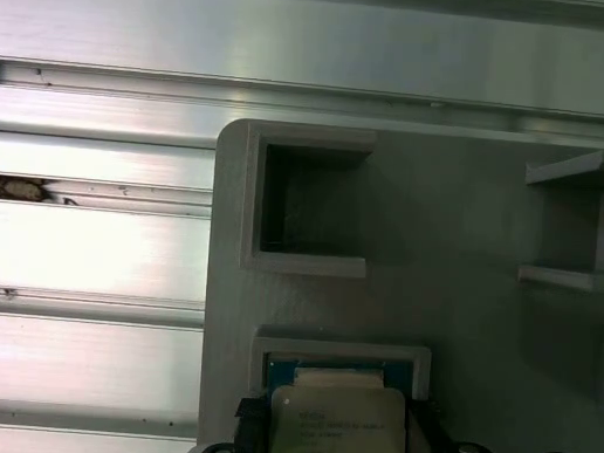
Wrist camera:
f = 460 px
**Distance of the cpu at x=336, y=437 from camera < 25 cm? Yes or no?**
Yes

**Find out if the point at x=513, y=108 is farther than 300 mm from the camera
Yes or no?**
No

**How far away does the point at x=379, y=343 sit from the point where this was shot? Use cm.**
Estimated at 15.6 cm.

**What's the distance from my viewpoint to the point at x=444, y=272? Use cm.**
Around 15.7 cm.

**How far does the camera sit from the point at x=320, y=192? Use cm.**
15.6 cm from the camera.

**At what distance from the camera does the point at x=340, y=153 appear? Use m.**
Its depth is about 0.130 m.

